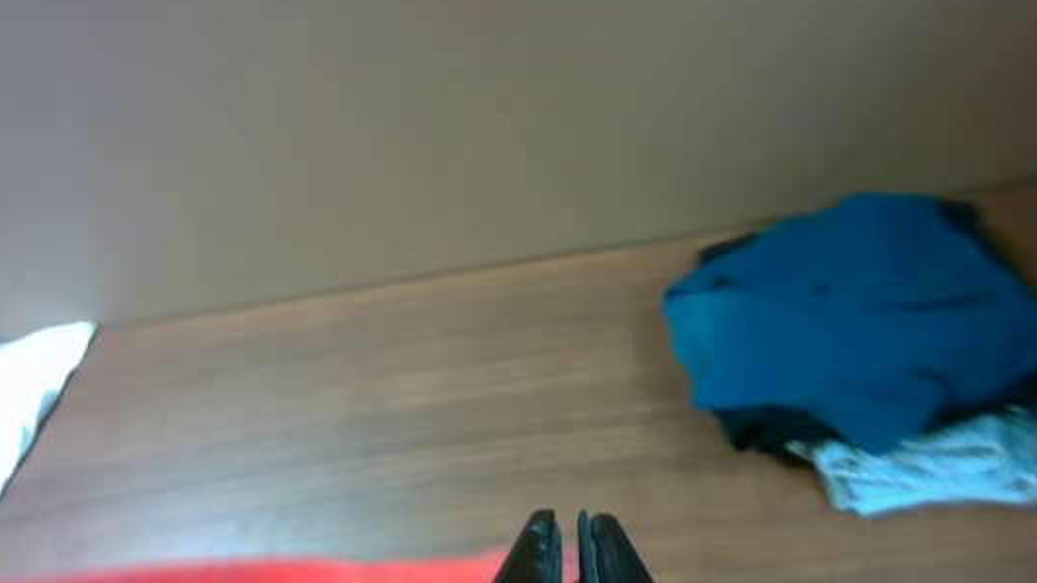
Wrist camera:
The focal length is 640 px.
need width of the dark blue garment at x=859, y=321
In millimeters, please.
Roughly 279 mm.

How far is the dark blue garment at x=859, y=321 from where the picture was taken (millimeters)?
About 506 mm.

